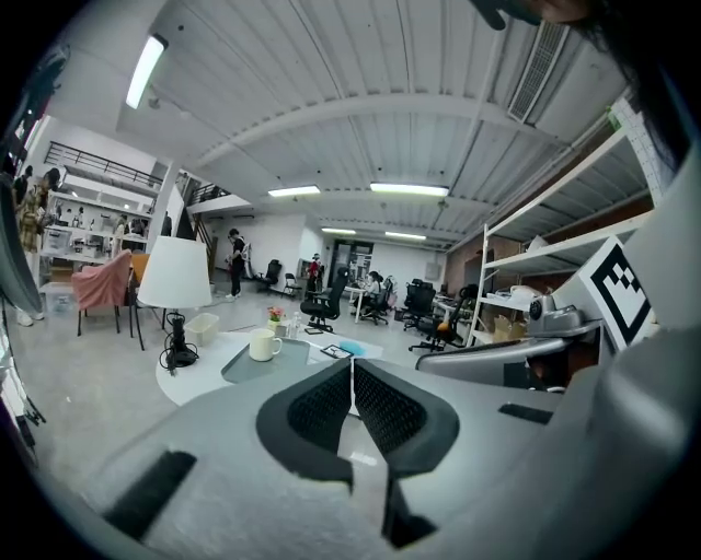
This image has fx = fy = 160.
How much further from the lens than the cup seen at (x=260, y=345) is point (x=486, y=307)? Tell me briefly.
1.74 m behind.
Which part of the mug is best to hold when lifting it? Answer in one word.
Handle
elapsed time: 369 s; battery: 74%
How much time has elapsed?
The elapsed time is 369 s.
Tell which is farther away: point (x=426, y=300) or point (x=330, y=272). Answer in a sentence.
My answer is point (x=330, y=272).
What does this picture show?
A fisheye view past a gripper's dark jaws shows a large, bright workspace with a white table holding a lamp, a mug and a tray, with office chairs, shelves and several people in the background.
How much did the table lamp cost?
Can't tell from the photo.
